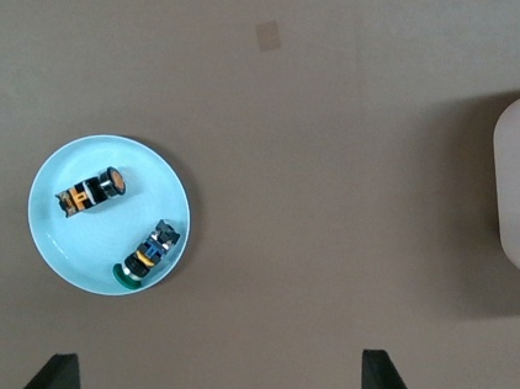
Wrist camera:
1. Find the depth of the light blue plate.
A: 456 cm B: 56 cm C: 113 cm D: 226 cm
B
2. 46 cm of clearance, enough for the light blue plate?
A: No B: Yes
B
